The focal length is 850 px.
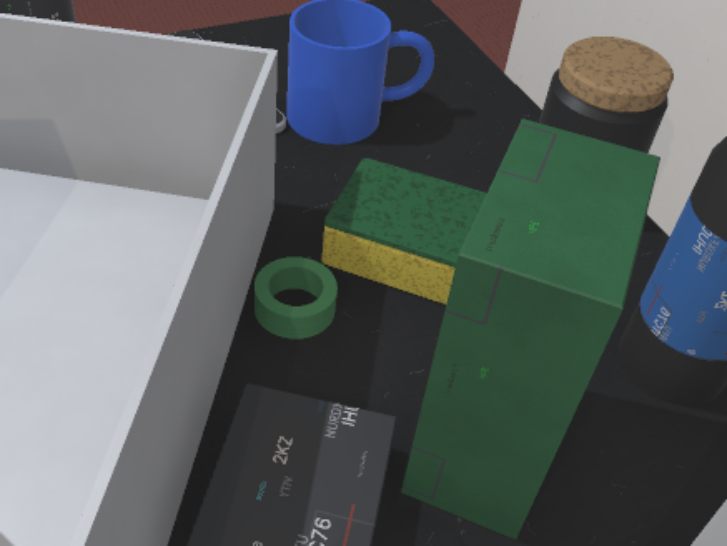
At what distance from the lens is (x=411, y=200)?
52.6 cm

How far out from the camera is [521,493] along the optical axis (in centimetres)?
38.8

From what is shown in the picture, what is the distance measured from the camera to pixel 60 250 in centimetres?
51.7

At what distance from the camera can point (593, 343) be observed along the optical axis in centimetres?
31.3

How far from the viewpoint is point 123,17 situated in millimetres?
2332

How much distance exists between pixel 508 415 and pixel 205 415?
0.540 ft

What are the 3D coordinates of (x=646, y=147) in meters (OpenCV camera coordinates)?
(0.177, -0.079, 0.549)

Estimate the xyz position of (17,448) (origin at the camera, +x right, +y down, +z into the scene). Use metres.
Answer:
(-0.175, 0.089, 0.417)

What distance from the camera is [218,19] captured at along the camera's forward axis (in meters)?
2.366

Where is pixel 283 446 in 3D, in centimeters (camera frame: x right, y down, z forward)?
(-3.8, 8.3, 40.5)

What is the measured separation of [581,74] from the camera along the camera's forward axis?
0.523 metres

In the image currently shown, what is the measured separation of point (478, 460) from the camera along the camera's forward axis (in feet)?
1.260

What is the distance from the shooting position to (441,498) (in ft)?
1.362
